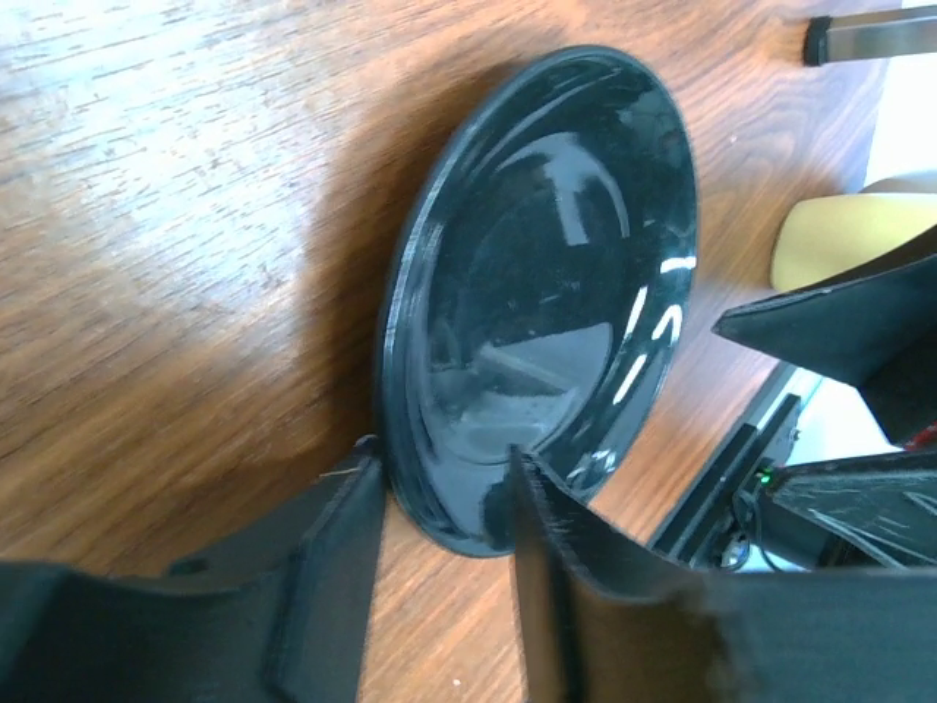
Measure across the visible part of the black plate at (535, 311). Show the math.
Physical span ≈ 14.0 cm
Edges: (452, 549), (618, 52)
Span in pixels = √((618 - 452)² + (549 - 52)²) = 524 px
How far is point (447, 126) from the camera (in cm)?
13.7
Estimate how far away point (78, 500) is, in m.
0.101
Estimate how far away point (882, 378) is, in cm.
25.4
